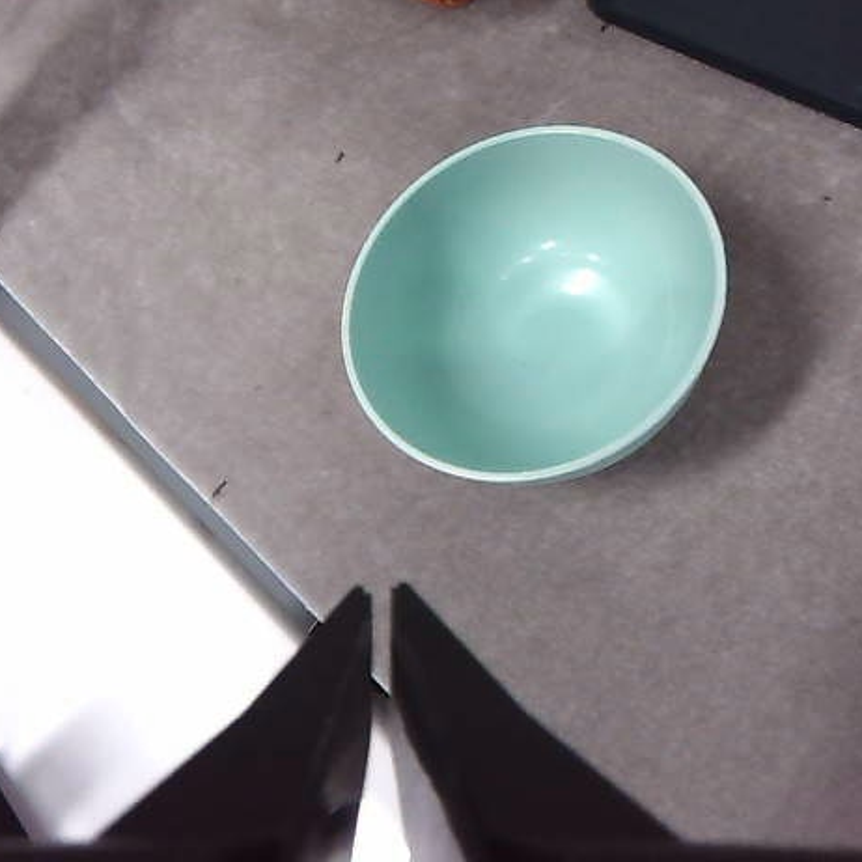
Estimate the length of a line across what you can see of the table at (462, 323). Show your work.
Physical span ≈ 25.5 cm
Opposite edges: (304, 591), (633, 38)
Span in the image = sqrt((633 - 304)^2 + (591 - 38)^2) = 643 px
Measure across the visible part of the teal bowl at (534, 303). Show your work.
Physical span ≈ 11.7 cm
Opposite edges: (344, 304), (724, 304)
Span in the image = 724 - 344 = 380 px
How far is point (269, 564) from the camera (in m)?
0.328
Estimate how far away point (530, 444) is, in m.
0.291
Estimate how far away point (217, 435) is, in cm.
35.8
